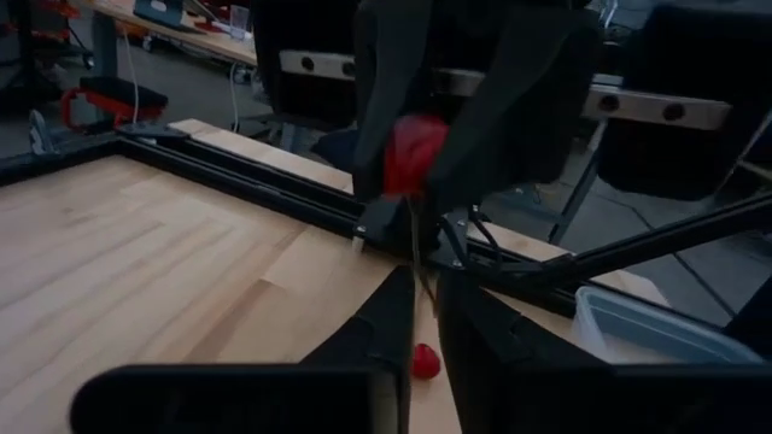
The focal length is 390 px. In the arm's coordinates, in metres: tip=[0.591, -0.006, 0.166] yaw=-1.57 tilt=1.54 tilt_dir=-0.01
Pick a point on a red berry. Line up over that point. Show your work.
Red berry: pixel (425, 356)
Going straight down, the gripper lands at: (424, 288)
Gap right in the picture ≈ 0.060 m
Gap up in the picture ≈ 0.139 m, ignoring height (the point only appears below the landing spot because of the viewpoint)
Picture right, in the arm's axes = (cos(yaw), sin(yaw)) = (cos(-1.57), sin(-1.57)) = (0.001, -1.000)
Picture up, in the arm's axes = (-sin(yaw), cos(yaw)) = (1.000, 0.001)
Move = gap right * picture right + gap up * picture up = 0.060 * (0.001, -1.000) + 0.139 * (1.000, 0.001) = (0.139, -0.060) m
Goal = tip + move = (0.591, -0.006) + (0.139, -0.060) = (0.730, -0.066) m
Length of the move = sqrt(0.139^2 + (-0.060)^2) = 0.151 m
Lined up already (within 0.02 m)? 0.151 >= 0.02, so no
